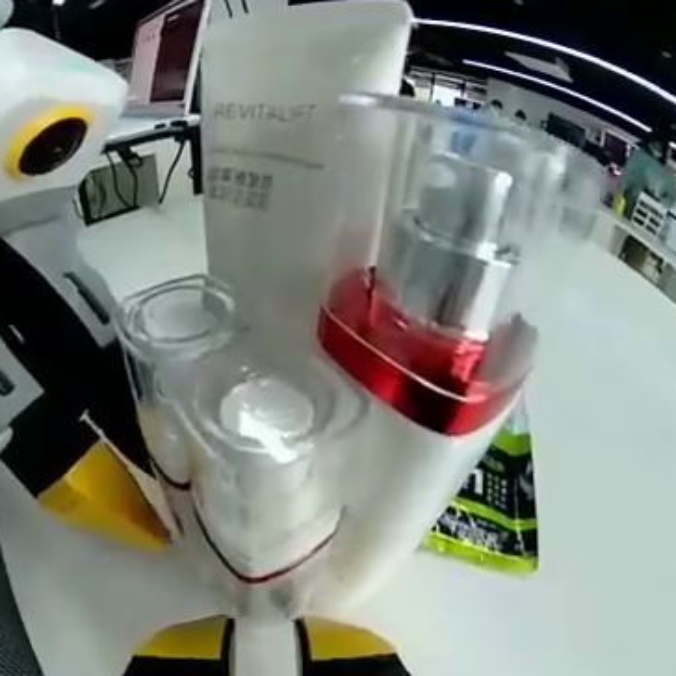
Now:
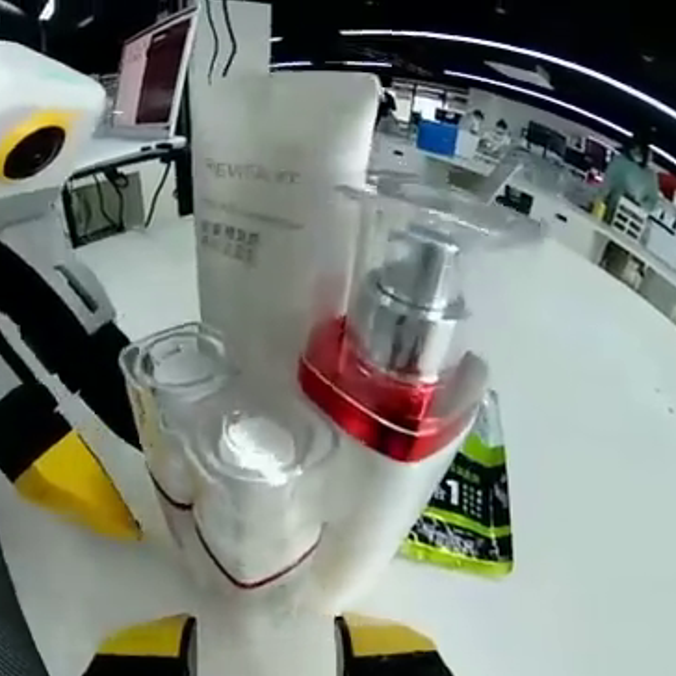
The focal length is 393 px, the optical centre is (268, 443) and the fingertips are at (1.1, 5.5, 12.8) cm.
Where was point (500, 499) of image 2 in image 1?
[525, 490]
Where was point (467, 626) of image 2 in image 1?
[488, 623]
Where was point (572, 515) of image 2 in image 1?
[597, 510]
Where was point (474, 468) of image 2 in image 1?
[499, 457]
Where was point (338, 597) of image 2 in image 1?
[356, 591]
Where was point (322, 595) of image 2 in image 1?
[337, 589]
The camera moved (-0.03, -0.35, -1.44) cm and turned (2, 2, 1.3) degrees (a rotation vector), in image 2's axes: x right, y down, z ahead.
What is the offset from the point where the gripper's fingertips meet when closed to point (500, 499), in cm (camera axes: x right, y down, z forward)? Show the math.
In image 1: (525, 490)
Lens distortion: too large to triangulate
Estimated depth ≈ 20.3 cm
Right of the camera ≈ 13.9 cm
Down from the camera ≈ 3.3 cm
From the fingertips = (right, down, depth) - fingertips = (13.9, 3.3, 20.3) - (1.1, 5.5, 12.8) = (12.8, -2.2, 7.5) cm
Between the fingers? no
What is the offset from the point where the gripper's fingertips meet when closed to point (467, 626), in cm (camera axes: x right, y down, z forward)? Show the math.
In image 1: (488, 623)
Lens distortion: too large to triangulate
Estimated depth ≈ 15.8 cm
Right of the camera ≈ 9.7 cm
Down from the camera ≈ 8.9 cm
From the fingertips = (right, down, depth) - fingertips = (9.7, 8.9, 15.8) - (1.1, 5.5, 12.8) = (8.6, 3.4, 3.0) cm
Between the fingers? no
